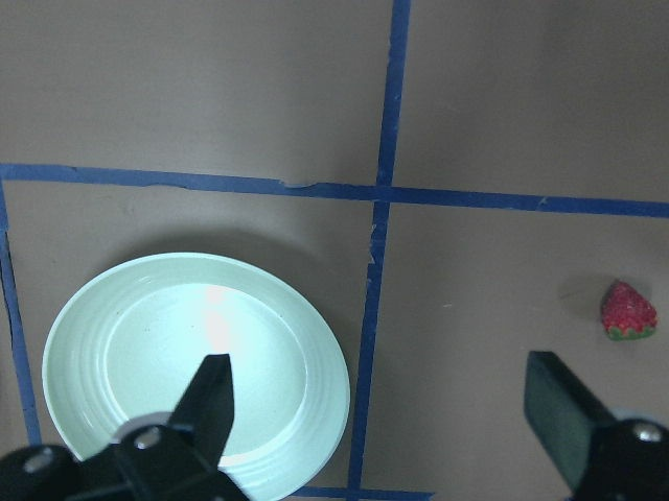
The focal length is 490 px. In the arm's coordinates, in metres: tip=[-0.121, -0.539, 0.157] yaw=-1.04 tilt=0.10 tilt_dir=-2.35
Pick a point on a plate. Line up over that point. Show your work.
Plate: at (131, 338)
Spot straight below the gripper: (359, 237)
Offset right in the image ≈ -0.151 m
Offset up in the image ≈ -0.064 m
Image right, in the arm's axes = (cos(yaw), sin(yaw)) = (cos(-1.04), sin(-1.04)) = (0.506, -0.862)
Image up, in the arm's axes = (-sin(yaw), cos(yaw)) = (0.862, 0.506)
Move = offset right × image right + offset up × image up = -0.151 × (0.506, -0.862) + (-0.064) × (0.862, 0.506) = (-0.132, 0.098) m
New position = tip + move = (-0.121, -0.539) + (-0.132, 0.098) = (-0.253, -0.441) m
Distance to move = √((-0.132)² + 0.098²) = 0.164 m
Already lined up (within 0.02 m)? 0.164 ≥ 0.02, so no
